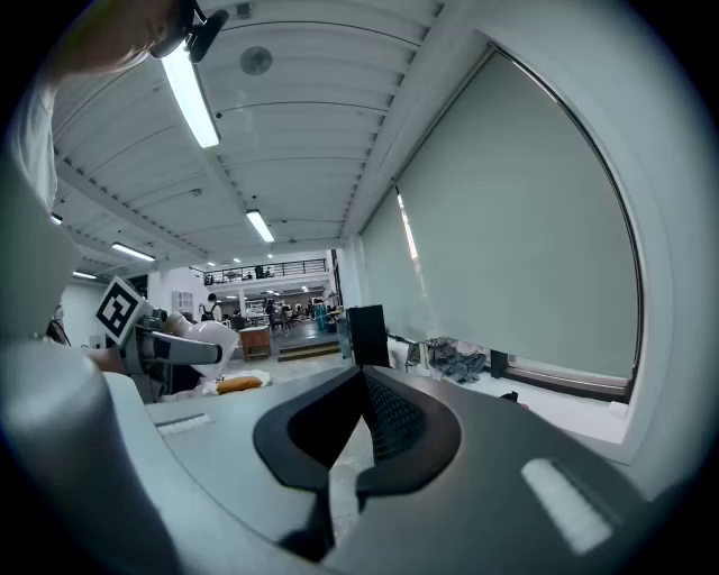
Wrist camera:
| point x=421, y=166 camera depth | 5 feet |
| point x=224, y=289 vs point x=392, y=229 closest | Point x=392, y=229 |
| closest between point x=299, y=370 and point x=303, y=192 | Point x=303, y=192 |
